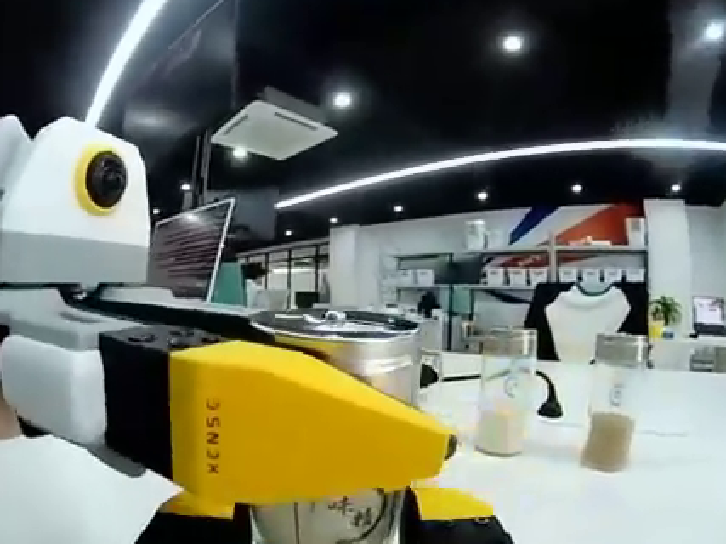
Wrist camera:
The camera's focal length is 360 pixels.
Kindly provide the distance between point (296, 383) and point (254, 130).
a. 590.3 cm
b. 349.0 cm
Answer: b.
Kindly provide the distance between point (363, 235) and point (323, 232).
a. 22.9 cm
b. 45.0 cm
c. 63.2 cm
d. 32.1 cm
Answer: c.
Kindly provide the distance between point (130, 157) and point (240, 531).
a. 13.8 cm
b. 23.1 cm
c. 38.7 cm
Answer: a.
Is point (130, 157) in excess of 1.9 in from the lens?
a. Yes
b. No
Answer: a.
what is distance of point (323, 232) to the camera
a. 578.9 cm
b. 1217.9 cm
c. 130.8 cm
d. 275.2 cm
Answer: a.
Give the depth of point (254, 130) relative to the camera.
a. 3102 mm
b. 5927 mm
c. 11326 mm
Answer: a.
